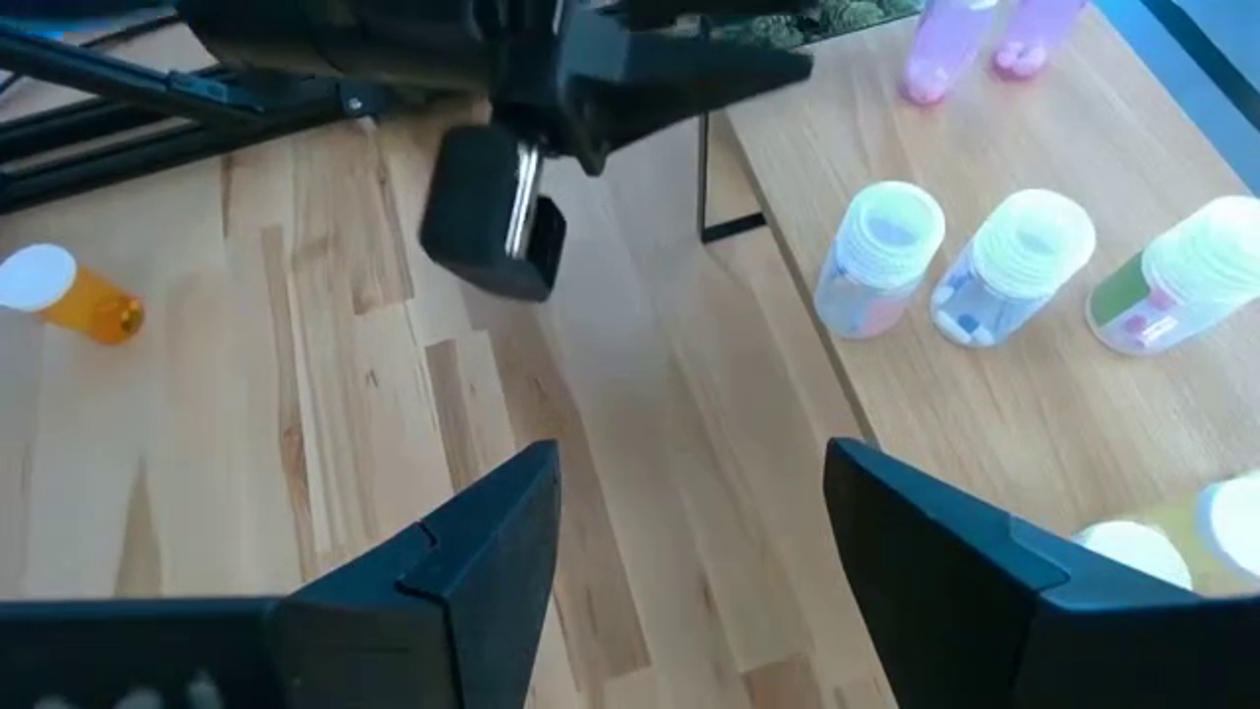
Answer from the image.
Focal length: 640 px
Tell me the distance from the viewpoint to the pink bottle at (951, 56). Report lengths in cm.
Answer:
28.4 cm
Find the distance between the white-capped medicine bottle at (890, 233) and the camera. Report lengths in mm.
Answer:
222 mm
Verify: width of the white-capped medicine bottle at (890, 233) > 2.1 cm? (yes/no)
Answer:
Yes
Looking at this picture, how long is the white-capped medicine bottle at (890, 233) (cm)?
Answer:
6.4 cm
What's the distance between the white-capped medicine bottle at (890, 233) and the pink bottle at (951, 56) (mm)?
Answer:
123 mm
